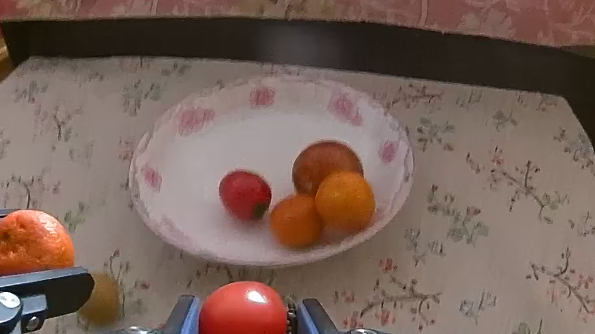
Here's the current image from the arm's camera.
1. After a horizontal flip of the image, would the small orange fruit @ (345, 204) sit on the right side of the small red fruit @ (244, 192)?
no
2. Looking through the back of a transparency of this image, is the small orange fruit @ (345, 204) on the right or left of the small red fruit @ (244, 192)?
left
